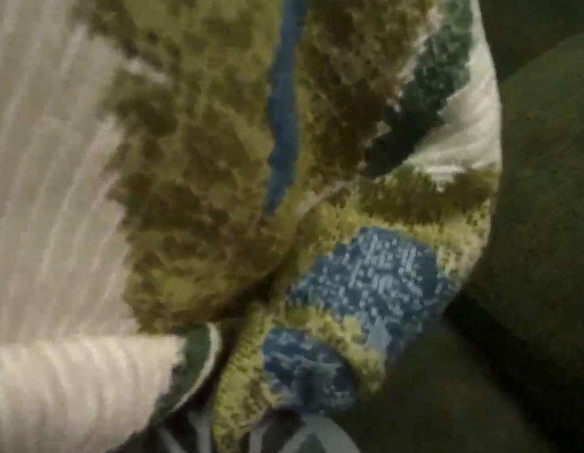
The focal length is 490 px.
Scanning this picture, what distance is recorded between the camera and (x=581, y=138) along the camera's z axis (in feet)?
0.934

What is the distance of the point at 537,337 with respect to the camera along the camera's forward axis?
23.2 centimetres

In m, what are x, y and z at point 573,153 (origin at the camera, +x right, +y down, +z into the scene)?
(0.161, -0.042, 0.279)

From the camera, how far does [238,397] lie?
0.326 ft

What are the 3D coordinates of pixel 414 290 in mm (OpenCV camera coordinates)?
(26, 13, 105)

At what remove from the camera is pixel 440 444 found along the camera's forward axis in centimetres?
21.1

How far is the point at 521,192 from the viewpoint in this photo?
288 millimetres

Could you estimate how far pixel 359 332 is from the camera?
10.1 cm

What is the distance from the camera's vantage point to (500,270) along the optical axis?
10.54 inches

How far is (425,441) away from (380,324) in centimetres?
13.7

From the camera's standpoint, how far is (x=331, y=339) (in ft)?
0.330

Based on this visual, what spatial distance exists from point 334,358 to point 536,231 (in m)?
0.200

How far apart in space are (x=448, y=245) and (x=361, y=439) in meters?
0.130

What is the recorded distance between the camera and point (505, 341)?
261 millimetres

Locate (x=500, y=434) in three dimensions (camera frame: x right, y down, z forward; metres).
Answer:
(0.101, 0.097, 0.227)

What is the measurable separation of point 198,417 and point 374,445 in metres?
0.127
